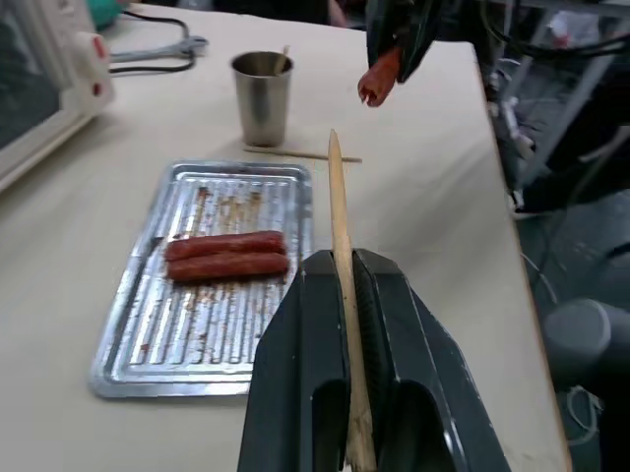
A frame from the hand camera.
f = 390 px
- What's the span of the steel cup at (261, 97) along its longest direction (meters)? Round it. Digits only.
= 0.10
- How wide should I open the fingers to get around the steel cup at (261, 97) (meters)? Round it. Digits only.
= 0.05
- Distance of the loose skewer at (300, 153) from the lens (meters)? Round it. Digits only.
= 0.41
